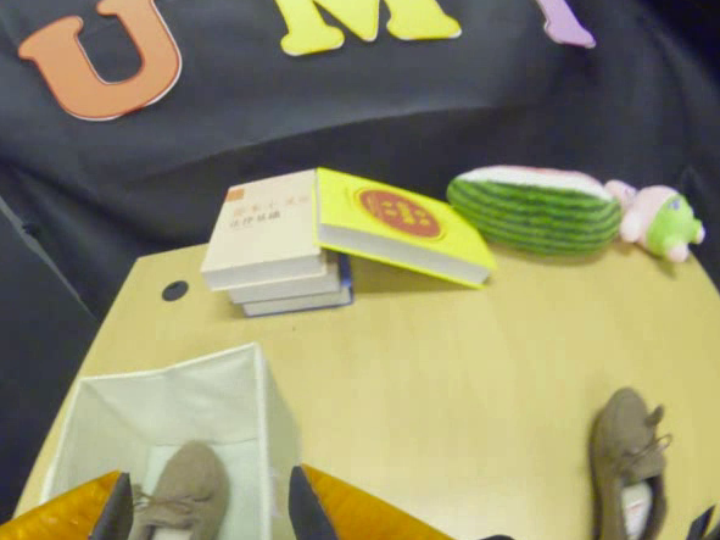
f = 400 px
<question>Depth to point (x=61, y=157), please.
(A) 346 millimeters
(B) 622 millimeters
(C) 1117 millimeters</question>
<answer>(B) 622 millimeters</answer>
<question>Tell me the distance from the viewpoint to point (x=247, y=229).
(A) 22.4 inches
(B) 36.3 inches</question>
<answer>(A) 22.4 inches</answer>
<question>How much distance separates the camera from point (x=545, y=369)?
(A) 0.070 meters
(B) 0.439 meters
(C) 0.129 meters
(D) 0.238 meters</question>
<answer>(B) 0.439 meters</answer>
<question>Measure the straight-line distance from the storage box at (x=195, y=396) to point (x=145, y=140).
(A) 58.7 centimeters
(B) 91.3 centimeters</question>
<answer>(A) 58.7 centimeters</answer>
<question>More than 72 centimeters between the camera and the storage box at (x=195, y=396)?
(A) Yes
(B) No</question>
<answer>(B) No</answer>
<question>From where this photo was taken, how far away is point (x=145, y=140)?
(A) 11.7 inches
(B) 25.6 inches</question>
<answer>(B) 25.6 inches</answer>
